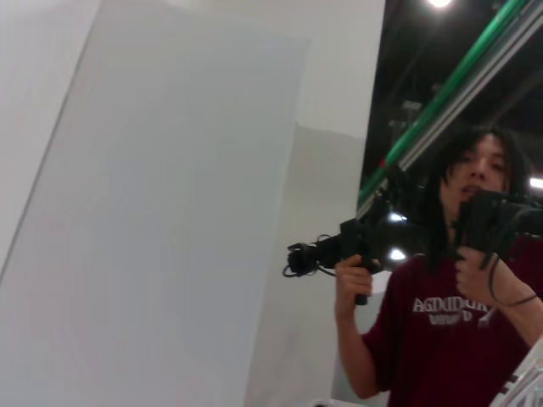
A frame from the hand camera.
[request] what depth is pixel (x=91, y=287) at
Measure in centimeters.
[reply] ~77.4 cm.
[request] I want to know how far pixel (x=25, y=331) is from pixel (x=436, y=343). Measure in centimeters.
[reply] ~74.6 cm.
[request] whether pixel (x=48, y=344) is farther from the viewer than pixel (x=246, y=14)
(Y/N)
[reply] N.
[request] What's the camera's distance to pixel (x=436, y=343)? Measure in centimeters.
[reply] ~103.3 cm.
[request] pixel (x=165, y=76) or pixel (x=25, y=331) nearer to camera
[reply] Pixel (x=25, y=331).
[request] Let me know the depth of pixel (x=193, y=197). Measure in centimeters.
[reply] ~84.8 cm.
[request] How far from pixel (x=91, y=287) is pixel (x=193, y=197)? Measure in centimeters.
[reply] ~20.8 cm.
